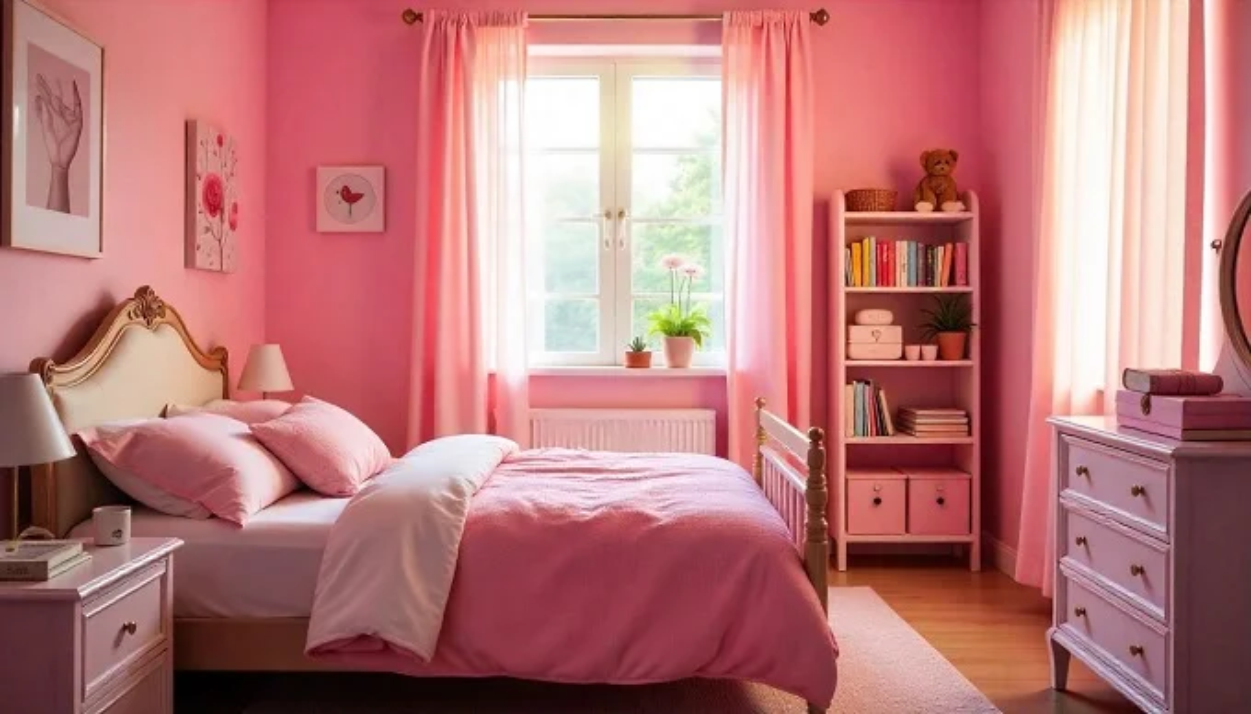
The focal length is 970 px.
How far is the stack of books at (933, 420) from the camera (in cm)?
459.8
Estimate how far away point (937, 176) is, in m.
4.63
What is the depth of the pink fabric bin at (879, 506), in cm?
460.2
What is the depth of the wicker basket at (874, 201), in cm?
464.5
